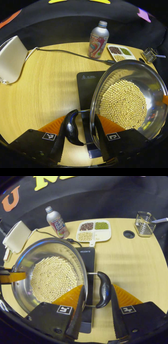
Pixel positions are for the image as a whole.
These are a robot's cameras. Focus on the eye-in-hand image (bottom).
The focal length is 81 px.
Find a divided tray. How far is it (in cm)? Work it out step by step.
Position in the image: (93, 231)
Edge pixels: (76, 235), (111, 231)
Size in pixels = sqrt((111 - 76)^2 + (235 - 231)^2) = 35 px
True size: about 16.1 cm
Distance = focal length * true size / size in pixels = 81 * 16.1 / 35 = 37.3 cm
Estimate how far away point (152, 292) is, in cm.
19.4
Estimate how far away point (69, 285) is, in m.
0.193
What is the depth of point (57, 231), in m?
0.333
